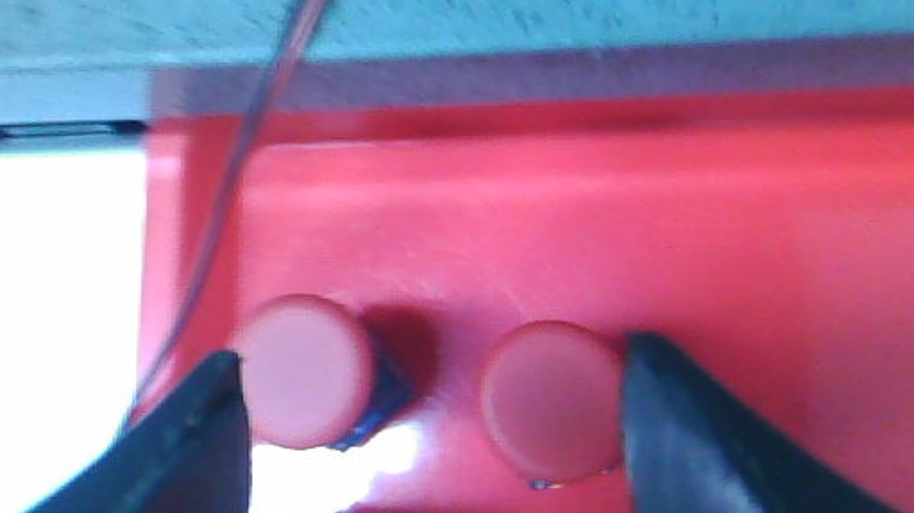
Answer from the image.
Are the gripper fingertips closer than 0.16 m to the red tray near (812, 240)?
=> no
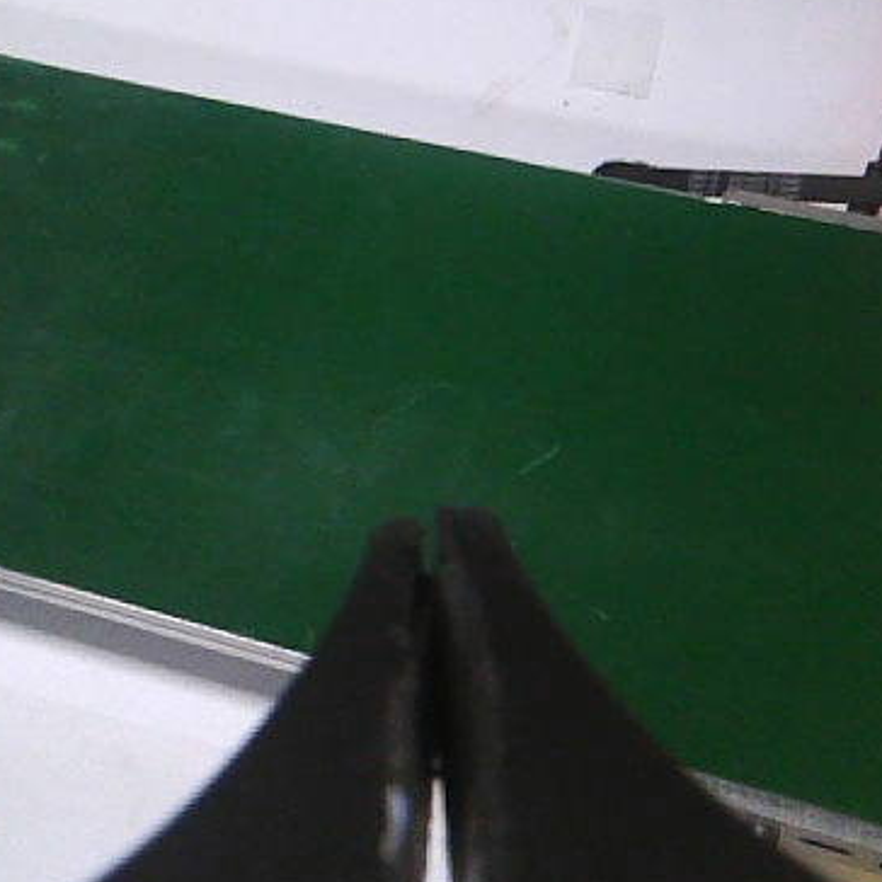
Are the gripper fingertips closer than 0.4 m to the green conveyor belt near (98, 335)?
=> yes
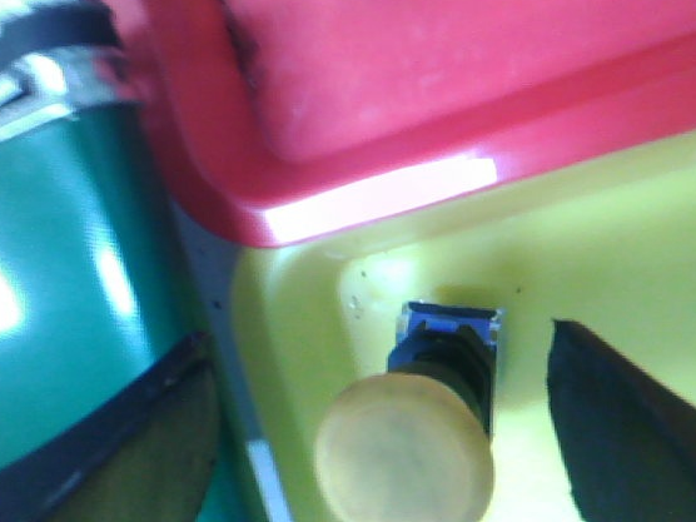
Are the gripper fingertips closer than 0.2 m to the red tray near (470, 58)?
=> yes
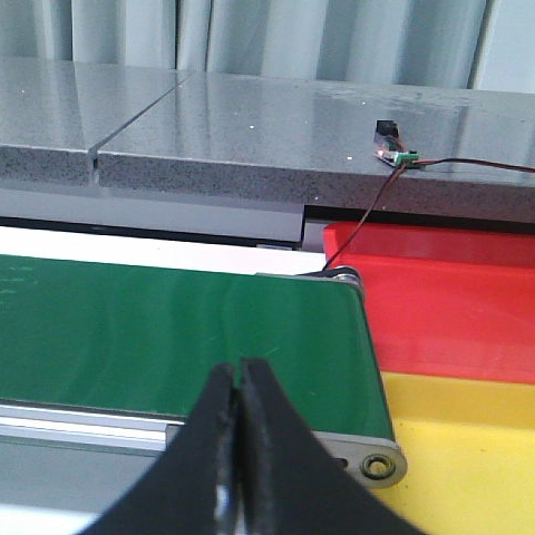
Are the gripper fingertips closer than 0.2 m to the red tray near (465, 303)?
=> no
